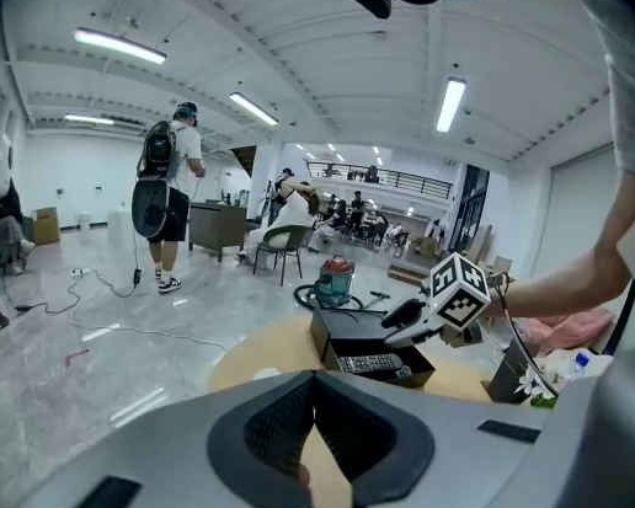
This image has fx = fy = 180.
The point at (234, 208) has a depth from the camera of 2.37 meters.
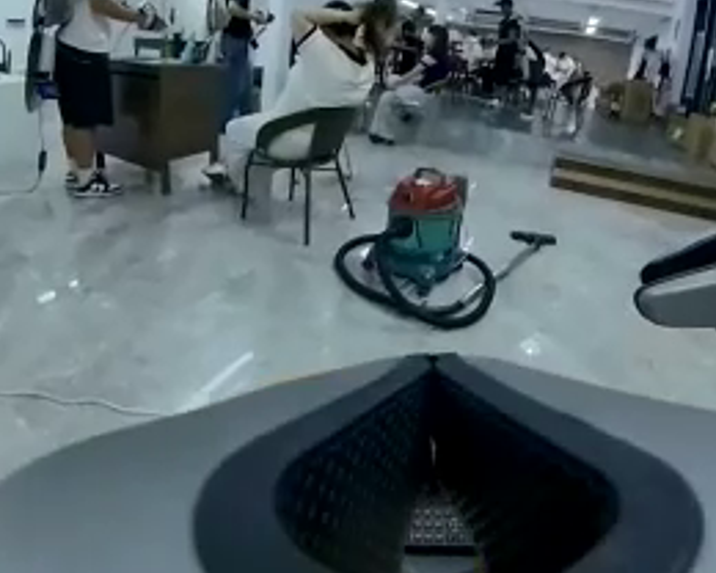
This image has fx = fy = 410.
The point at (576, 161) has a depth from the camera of 3.24 meters.
